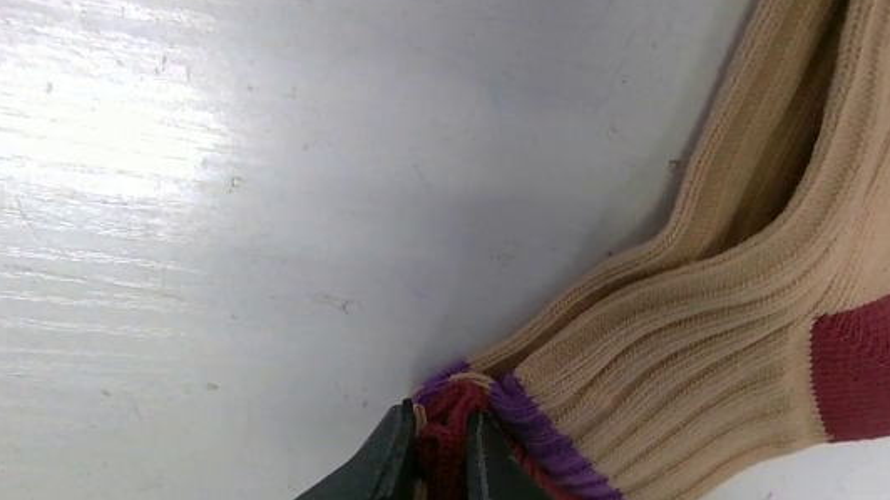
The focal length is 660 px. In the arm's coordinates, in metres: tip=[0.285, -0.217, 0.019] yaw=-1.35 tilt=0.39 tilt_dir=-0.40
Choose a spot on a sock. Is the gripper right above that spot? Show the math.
Sock: pixel (800, 336)
Where the gripper would land: (446, 423)
Error right in the picture ≈ 0.085 m
Error up in the picture ≈ 0.015 m
Picture right, in the arm's axes = (cos(yaw), sin(yaw)) = (cos(-1.35), sin(-1.35)) = (0.219, -0.976)
Picture up, in the arm's axes = (-sin(yaw), cos(yaw)) = (0.976, 0.219)
Move = error right * picture right + error up * picture up = 0.085 * (0.219, -0.976) + 0.015 * (0.976, 0.219) = (0.033, -0.080) m
New position = tip + move = (0.285, -0.217) + (0.033, -0.080) = (0.318, -0.297) m
Length of the move = sqrt(0.033^2 + (-0.080)^2) = 0.087 m
Lined up (within 0.02 m)? 0.087 >= 0.02, so no
